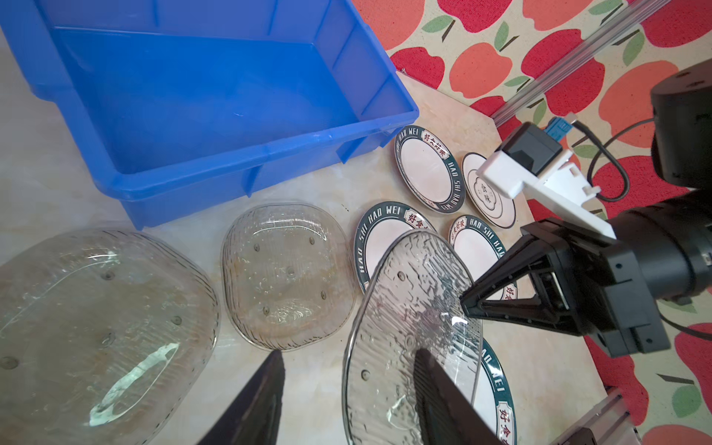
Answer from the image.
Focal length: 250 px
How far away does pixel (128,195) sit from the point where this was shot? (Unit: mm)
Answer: 153 mm
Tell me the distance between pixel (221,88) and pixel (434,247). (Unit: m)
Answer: 0.309 m
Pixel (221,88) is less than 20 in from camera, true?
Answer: yes
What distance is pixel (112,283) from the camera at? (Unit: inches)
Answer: 8.1 in
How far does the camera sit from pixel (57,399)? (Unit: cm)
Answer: 16.9 cm
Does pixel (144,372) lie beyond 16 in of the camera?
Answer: no
